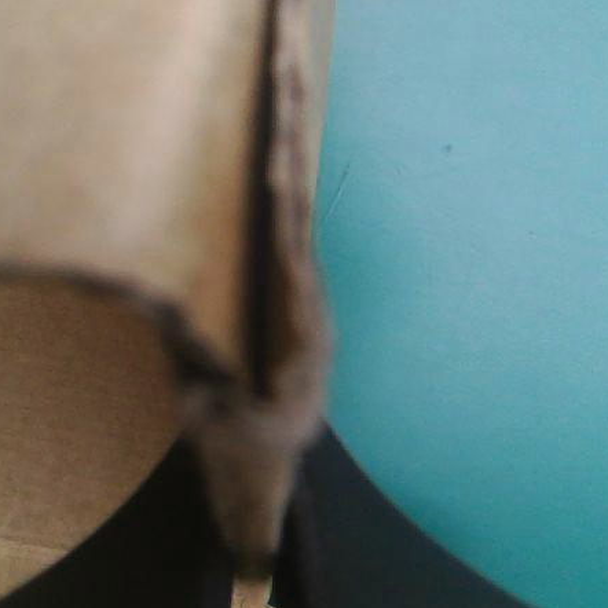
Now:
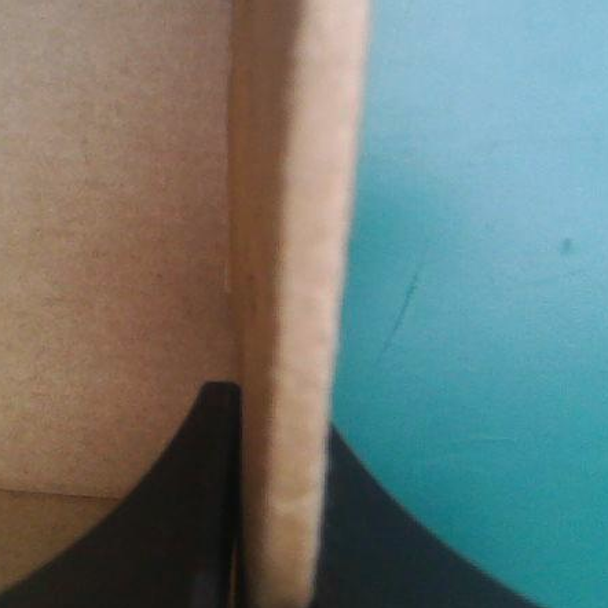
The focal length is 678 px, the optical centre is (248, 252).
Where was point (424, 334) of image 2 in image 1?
[353, 208]
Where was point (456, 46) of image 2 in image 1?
[377, 13]
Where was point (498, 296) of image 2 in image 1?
[403, 183]
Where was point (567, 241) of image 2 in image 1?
[448, 147]
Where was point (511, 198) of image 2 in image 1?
[412, 115]
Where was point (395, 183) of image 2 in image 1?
[337, 100]
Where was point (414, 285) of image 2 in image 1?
[348, 172]
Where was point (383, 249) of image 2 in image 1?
[328, 145]
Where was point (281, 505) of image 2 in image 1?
moved
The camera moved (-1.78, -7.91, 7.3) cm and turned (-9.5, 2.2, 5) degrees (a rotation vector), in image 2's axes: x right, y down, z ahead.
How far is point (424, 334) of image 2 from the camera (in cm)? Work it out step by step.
In image 1: (353, 208)
Lens distortion: small
With the camera's turn undone = (353, 208) rotated by (9.5, -2.2, -5) degrees = (320, 85)
Parallax in y = 85 - 334 = -249 px
Pixels from centre = 85 - 252 = -167 px
Depth = (focal length * move down - pixels from centre * move ahead) / parallax = (678 * (-7.91) - (-167) * 7.3) / (-249) = (-5362.98 - (-1219.1)) / (-249) = -4143.88 / (-249) = 16.6 cm
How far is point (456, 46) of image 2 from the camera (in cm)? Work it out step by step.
In image 1: (377, 13)
Lens distortion: small
With the camera's turn undone = (377, 13) rotated by (9.5, -2.2, -5) degrees = (331, -131)
Parallax in y = -131 - 46 = -177 px
Pixels from centre = -131 - 252 = -383 px
Depth = (focal length * move down - pixels from centre * move ahead) / parallax = (678 * (-7.91) - (-383) * 7.3) / (-177) = (-5362.98 - (-2795.9)) / (-177) = -2567.08 / (-177) = 14.5 cm
